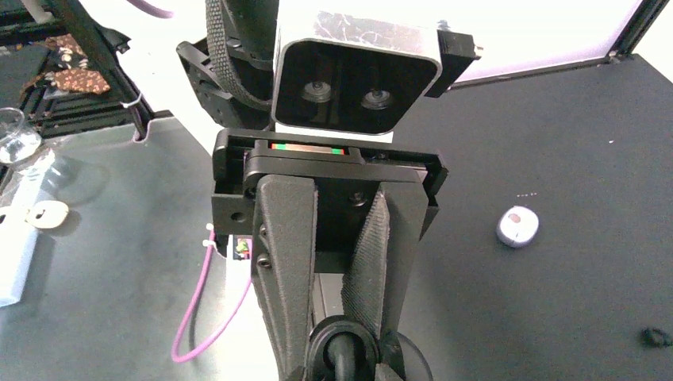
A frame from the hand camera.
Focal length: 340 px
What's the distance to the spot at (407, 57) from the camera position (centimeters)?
roughly 8.7 centimeters
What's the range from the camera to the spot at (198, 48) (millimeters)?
roughly 251 millimeters
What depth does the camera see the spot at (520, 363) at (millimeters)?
roughly 399 millimeters
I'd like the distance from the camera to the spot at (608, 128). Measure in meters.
roughly 0.591 meters
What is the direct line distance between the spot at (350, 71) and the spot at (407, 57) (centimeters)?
roughly 1.5 centimeters
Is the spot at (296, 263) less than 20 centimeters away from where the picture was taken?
yes
